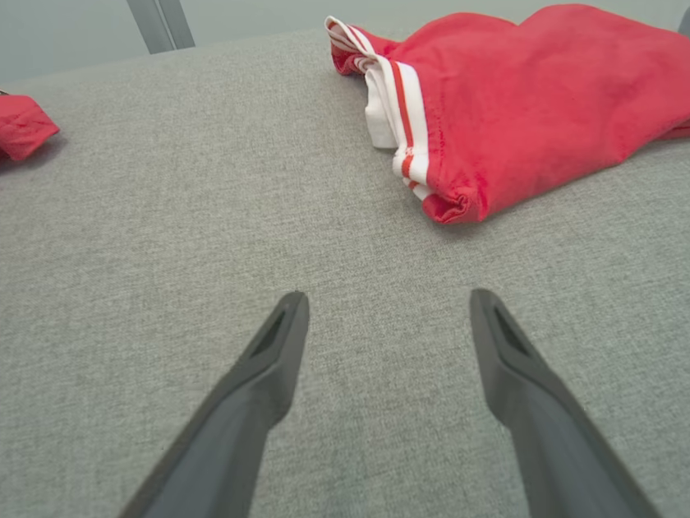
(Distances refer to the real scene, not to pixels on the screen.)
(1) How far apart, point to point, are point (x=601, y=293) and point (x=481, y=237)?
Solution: 5.3 cm
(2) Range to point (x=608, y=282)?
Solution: 15.8 cm
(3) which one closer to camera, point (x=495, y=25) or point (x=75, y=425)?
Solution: point (x=75, y=425)
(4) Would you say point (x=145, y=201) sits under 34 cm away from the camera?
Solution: yes
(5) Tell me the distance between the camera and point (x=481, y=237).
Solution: 17.6 cm
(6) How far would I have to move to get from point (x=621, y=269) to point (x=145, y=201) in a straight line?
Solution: 22.2 cm
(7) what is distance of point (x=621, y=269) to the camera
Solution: 16.2 cm
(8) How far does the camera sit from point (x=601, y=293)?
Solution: 15.6 cm
